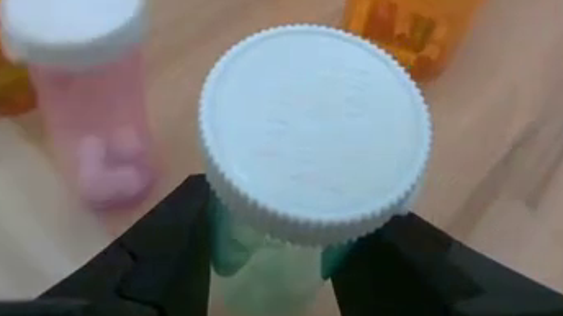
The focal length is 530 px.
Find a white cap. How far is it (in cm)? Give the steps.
Pixel: (313, 136)
Endpoints: (203, 153), (429, 117)
Apparent size = √((429 − 203)² + (153 − 117)²) = 229 px
Physical size ≈ 3.2 cm
Distance = focal length × physical size / apparent size = 530 × 3.2 / 229 = 7.4 cm
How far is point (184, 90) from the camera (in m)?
0.165
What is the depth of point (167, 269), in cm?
6.7
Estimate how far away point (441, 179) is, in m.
0.147
